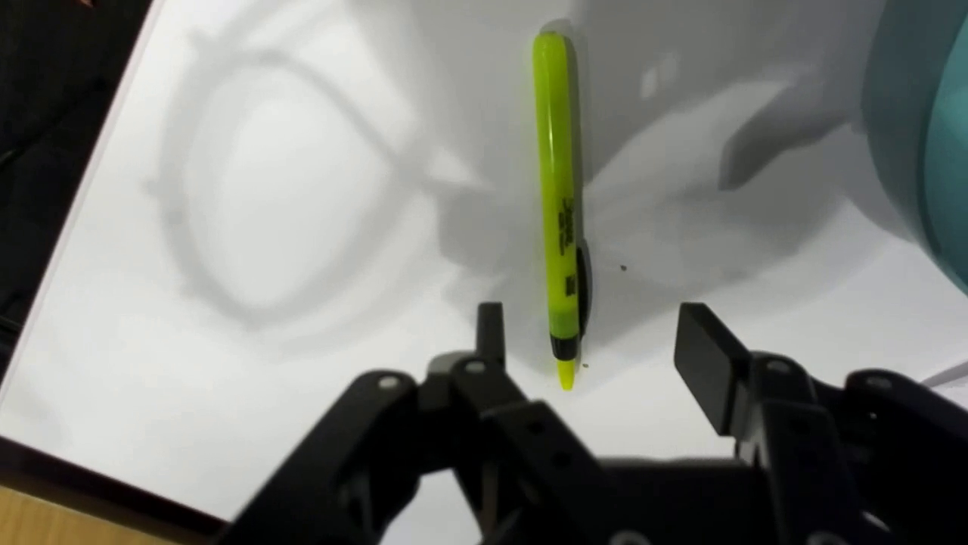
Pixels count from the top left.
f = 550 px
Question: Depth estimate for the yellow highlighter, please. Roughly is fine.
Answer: about 18 cm

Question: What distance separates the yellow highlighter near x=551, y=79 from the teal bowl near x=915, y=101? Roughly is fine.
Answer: about 10 cm

